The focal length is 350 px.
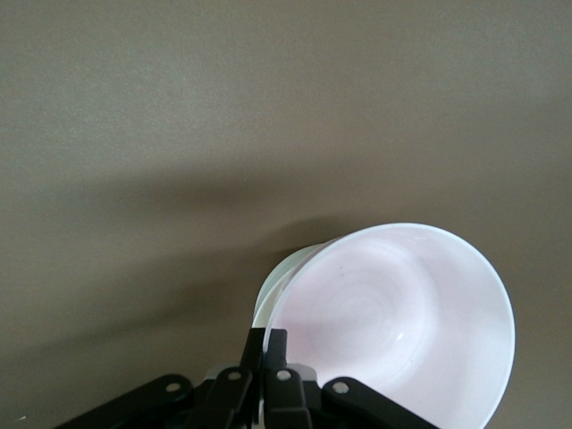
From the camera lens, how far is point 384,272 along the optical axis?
0.657 ft

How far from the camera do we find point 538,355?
30.6 cm

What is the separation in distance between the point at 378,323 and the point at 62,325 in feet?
0.616

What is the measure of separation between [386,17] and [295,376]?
214 mm

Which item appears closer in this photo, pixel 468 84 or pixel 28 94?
pixel 28 94

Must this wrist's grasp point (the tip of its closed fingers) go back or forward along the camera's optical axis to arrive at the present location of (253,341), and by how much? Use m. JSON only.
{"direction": "back", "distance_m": 0.018}

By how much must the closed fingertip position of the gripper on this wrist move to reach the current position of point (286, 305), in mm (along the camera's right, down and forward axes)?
(9, -14, 29)

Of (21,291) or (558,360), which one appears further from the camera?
(558,360)

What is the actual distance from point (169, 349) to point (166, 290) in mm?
41

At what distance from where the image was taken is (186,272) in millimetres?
217

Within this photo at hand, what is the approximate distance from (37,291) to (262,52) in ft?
0.617

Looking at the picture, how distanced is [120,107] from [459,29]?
0.222 meters

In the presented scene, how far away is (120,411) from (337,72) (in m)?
0.203

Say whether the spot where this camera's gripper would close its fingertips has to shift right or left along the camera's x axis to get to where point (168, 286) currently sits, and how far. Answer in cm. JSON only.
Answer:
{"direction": "left", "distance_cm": 6.5}

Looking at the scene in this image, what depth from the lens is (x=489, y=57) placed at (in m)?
0.242

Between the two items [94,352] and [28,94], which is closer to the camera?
[28,94]

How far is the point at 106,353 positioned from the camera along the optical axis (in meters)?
0.215

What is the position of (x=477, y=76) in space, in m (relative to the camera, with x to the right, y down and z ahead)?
(0.133, -0.100, 0.242)

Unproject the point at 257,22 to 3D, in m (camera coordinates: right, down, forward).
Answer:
(-0.018, -0.112, 0.197)

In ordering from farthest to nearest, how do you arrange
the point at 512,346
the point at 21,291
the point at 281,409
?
1. the point at 21,291
2. the point at 512,346
3. the point at 281,409

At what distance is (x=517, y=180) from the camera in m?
0.268

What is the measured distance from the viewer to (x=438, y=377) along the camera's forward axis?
0.186 m

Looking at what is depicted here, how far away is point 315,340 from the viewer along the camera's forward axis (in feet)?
0.660

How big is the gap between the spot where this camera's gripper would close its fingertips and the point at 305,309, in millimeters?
40

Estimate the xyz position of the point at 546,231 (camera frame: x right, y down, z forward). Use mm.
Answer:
(214, 11, 285)

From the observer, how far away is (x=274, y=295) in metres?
0.204

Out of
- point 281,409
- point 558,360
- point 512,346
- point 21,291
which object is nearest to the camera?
point 281,409
